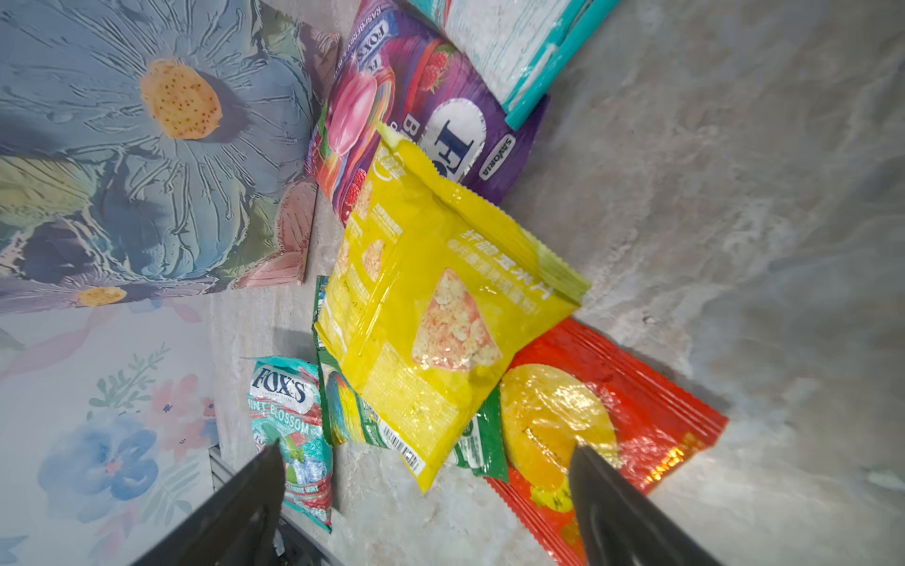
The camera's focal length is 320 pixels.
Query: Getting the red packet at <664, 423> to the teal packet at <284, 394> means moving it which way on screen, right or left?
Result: left
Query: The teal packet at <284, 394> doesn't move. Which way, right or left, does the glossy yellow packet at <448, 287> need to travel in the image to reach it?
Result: left
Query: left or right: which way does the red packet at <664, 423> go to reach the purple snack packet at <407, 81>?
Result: left
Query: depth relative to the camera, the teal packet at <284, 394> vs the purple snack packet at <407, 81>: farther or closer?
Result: farther
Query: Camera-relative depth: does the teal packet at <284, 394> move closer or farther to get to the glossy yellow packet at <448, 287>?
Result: closer
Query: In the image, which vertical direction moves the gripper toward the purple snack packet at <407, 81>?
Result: up
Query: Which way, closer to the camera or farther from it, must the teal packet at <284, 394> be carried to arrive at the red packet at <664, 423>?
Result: closer
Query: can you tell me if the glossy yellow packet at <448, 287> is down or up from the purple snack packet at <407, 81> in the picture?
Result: down
